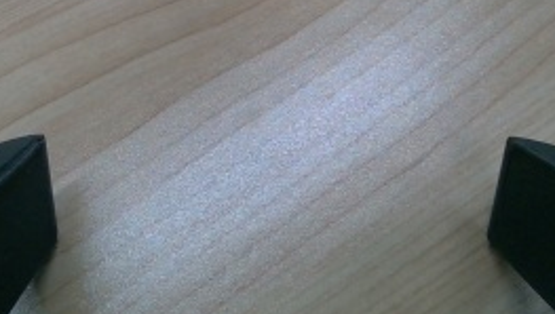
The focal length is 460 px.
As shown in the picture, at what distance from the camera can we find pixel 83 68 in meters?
0.116

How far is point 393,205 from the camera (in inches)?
4.27

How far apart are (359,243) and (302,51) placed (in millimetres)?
52

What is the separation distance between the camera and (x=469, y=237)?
0.351 feet

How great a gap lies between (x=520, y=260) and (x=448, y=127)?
0.124ft

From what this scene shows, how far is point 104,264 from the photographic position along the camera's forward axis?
0.099m

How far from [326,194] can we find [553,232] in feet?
0.145

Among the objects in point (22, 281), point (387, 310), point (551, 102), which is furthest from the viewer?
point (551, 102)

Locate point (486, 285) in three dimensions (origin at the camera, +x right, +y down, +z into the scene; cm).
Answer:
(4.4, 2.7, 10.3)

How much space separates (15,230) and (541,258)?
8.8cm

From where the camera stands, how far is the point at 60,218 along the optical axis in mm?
102

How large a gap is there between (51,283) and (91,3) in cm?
7.7

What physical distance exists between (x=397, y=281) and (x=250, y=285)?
31mm

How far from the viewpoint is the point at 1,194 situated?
2.68 inches

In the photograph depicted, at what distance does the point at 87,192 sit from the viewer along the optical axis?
0.342 ft

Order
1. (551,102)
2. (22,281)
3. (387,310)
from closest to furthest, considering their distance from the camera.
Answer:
1. (22,281)
2. (387,310)
3. (551,102)

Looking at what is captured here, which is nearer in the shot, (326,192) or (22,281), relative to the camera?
(22,281)

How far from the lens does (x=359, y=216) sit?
10.7 cm

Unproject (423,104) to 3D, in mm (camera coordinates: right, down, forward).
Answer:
(36, -14, 119)

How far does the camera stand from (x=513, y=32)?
0.424ft

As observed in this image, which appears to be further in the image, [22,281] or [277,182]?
[277,182]

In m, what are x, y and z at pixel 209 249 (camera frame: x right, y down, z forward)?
(-0.015, 0.020, 0.102)

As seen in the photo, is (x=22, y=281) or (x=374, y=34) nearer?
(x=22, y=281)
